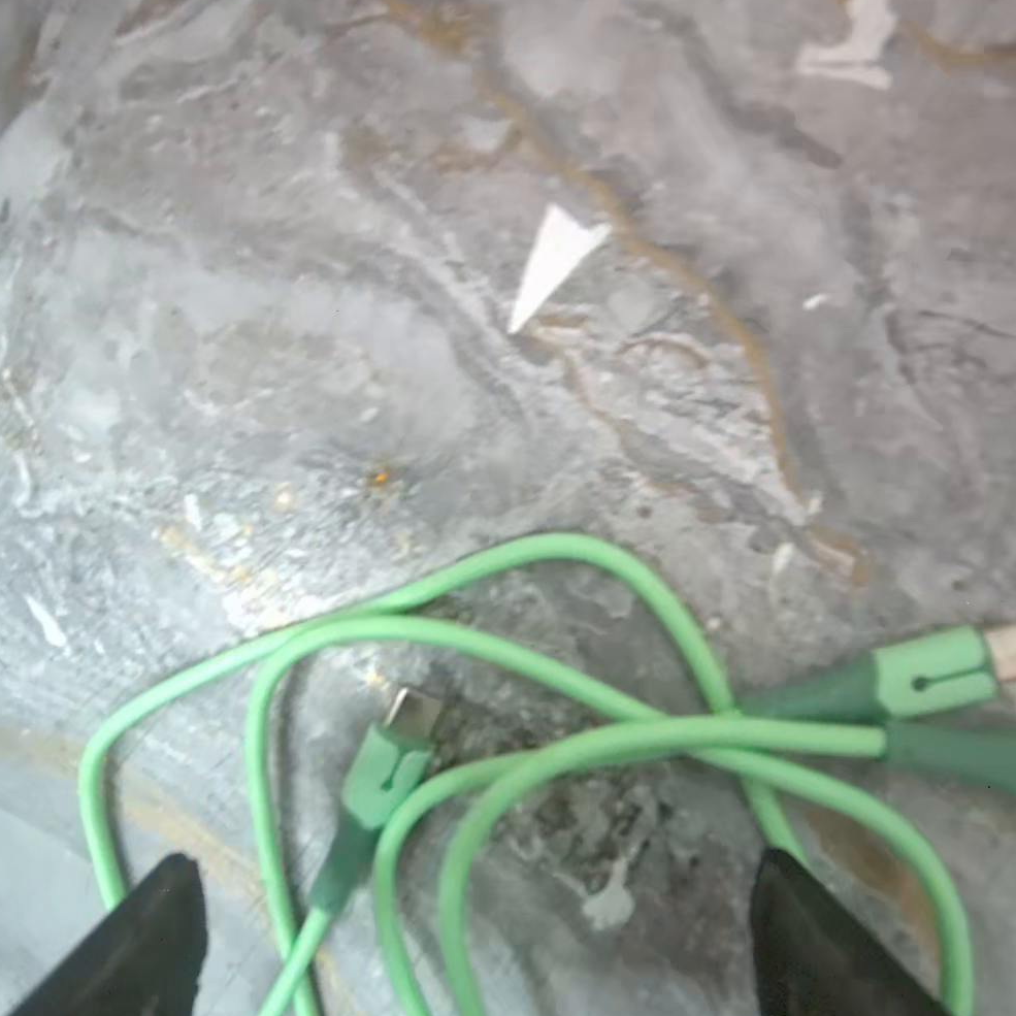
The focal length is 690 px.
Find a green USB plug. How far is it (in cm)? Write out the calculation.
Location: (394, 754)
Opposite edges: (321, 909), (424, 693)
Size in the image = sqrt((424 - 321)^2 + (909 - 693)^2) = 239 px
True size: about 4.0 cm
Depth = focal length * true size / size in the image = 690 * 4.0 / 239 = 11.5 cm
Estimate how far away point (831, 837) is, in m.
0.10
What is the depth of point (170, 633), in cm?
12.7
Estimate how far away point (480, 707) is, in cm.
11.5
